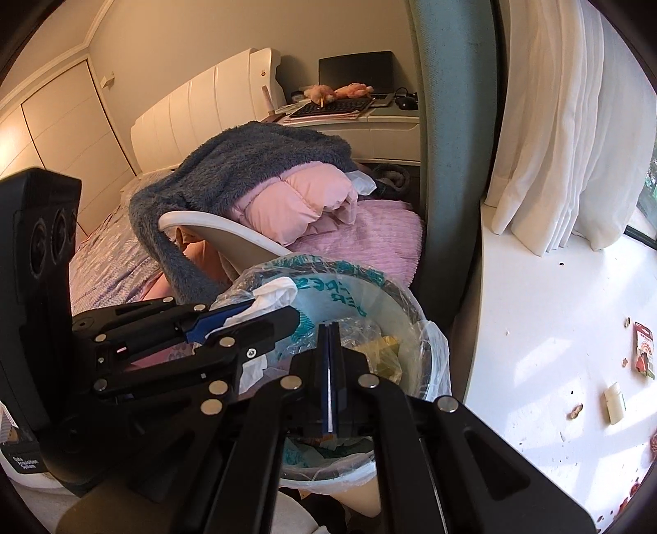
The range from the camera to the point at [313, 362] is 9.1 centimeters.
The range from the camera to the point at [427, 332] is 21.6 centimeters.
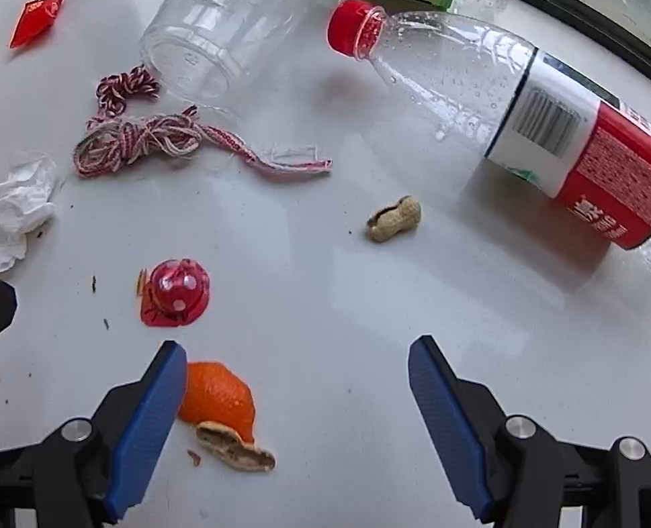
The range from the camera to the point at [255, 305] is 16.9 centimeters.
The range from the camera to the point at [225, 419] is 14.6 centimeters.
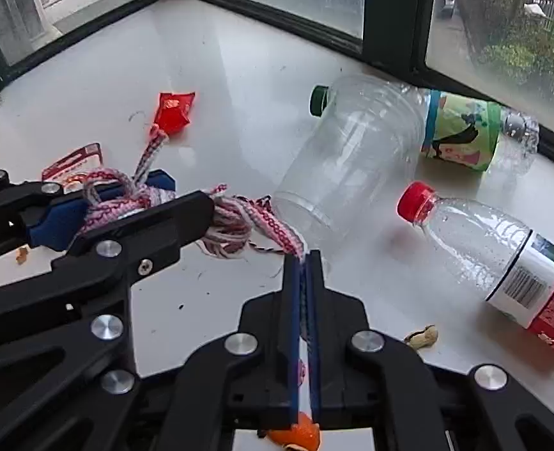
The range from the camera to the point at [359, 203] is 28.9 centimeters.
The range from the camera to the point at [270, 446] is 23.2 centimeters.
